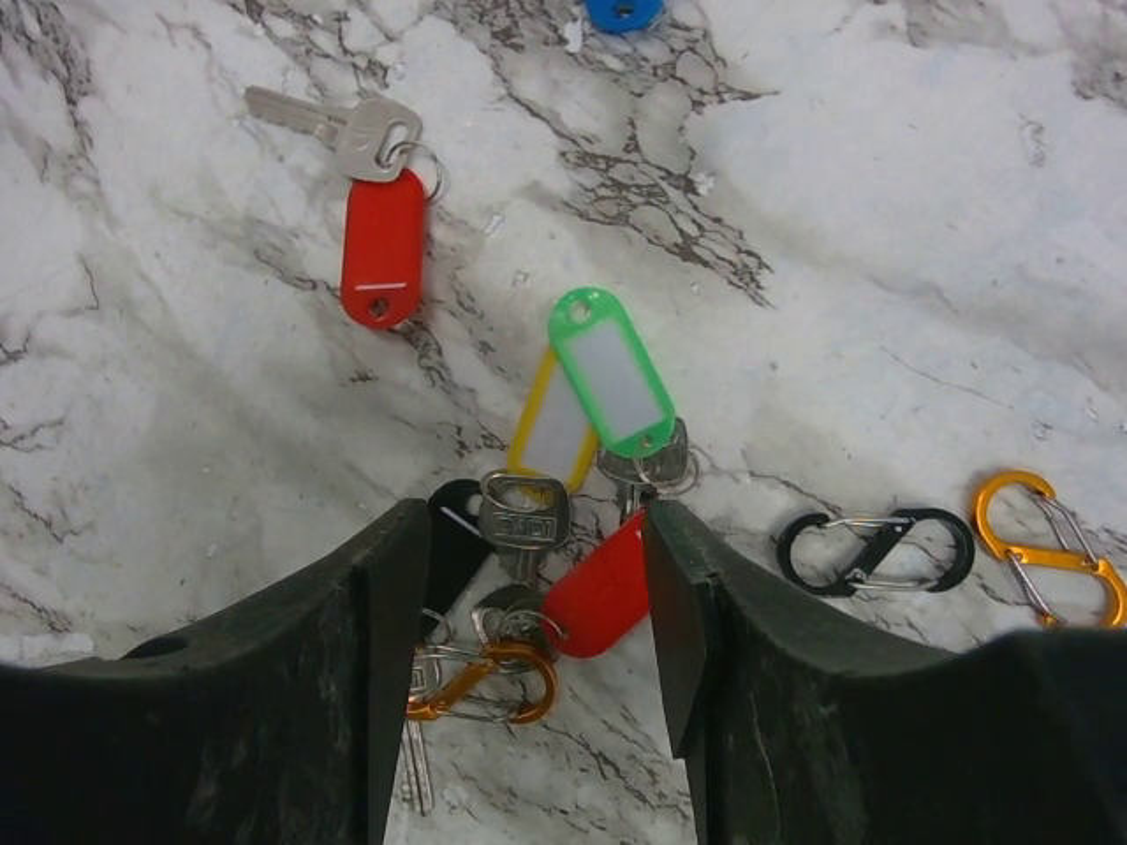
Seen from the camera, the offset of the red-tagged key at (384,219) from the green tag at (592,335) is 5.7 centimetres to the left, 3.3 centimetres up and 0.4 centimetres forward.
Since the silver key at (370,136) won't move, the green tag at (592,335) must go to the left in the image to meet it.
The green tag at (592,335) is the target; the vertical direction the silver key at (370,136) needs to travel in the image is down.
